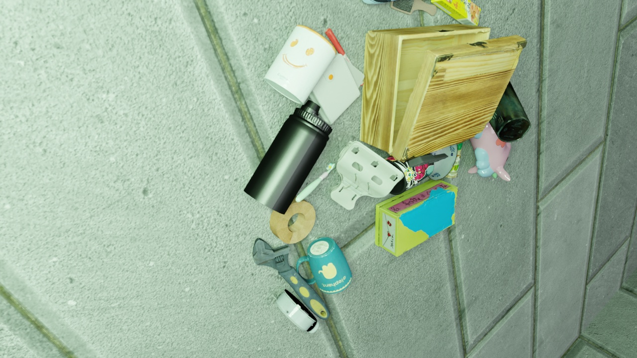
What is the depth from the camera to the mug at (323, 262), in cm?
99.3
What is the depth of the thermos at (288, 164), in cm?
82.4
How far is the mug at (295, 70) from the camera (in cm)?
76.9
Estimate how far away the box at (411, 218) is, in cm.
113.7
